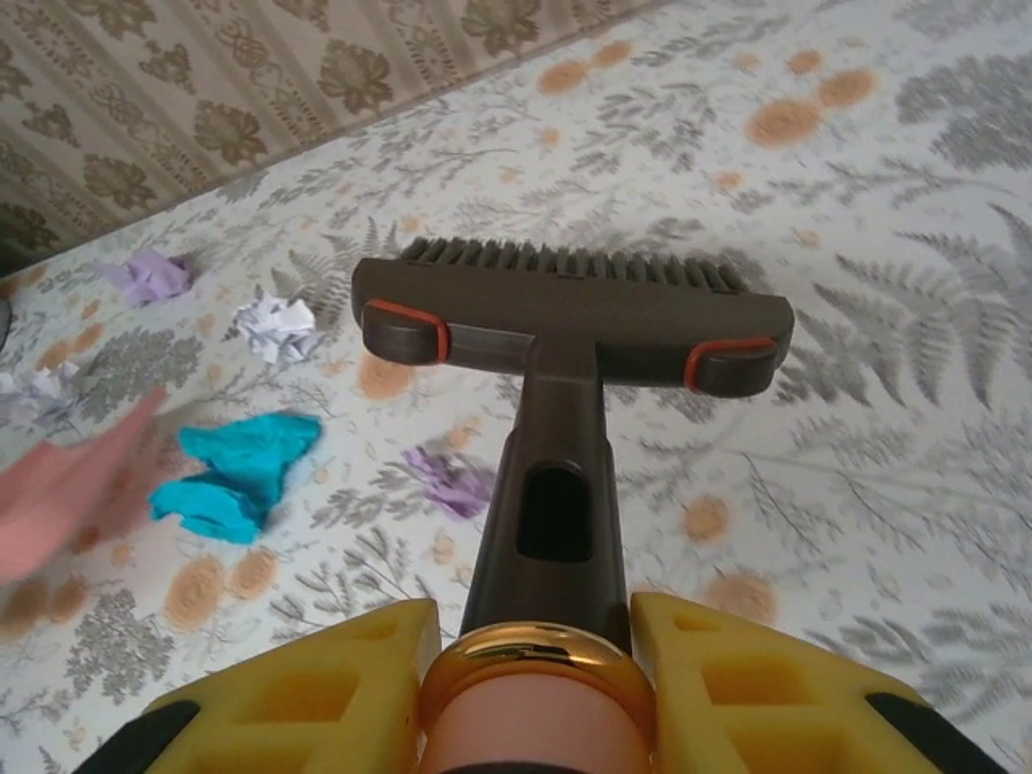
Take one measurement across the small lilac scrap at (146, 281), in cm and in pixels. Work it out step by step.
Physical size ~ 4.0 cm
Opposite edges: (136, 253), (153, 300)
Size in the image = sqrt((153 - 136)**2 + (300 - 253)**2) = 50 px
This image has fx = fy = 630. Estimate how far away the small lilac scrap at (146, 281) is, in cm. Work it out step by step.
Depth = focal length * physical size / size in the image = 630 * 4.0 / 50 = 50.4 cm
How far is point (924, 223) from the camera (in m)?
0.31
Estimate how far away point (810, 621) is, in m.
0.24
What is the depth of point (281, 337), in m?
0.41
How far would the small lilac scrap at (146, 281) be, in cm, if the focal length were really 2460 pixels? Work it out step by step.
Depth = focal length * physical size / size in the image = 2460 * 4.0 / 50 = 196.8 cm
